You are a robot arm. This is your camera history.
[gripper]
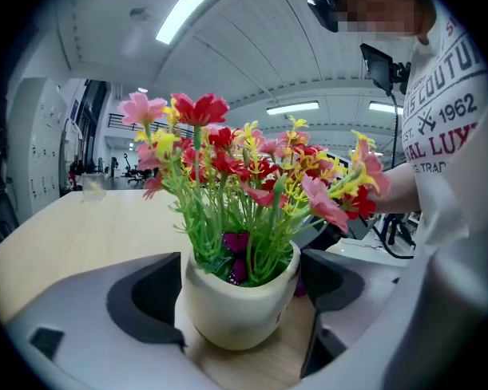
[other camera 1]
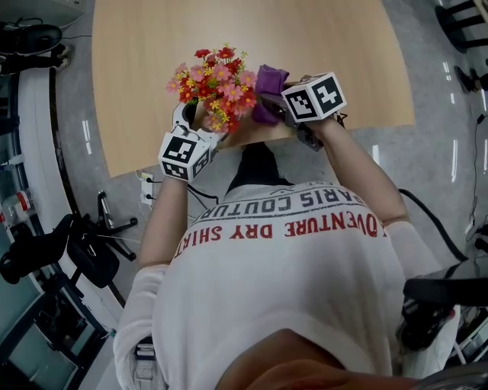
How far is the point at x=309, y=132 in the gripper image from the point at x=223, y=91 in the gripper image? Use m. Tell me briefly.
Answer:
Straight line: 3.16 m.
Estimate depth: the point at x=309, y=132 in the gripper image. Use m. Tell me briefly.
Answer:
I'd estimate 3.76 m.
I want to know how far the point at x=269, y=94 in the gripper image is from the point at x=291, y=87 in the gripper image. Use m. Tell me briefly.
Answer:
Somewhere around 0.50 m.
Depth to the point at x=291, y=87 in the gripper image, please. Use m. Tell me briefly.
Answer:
It's 1.97 m away.
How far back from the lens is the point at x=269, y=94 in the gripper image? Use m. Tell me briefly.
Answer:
It's 2.19 m away.
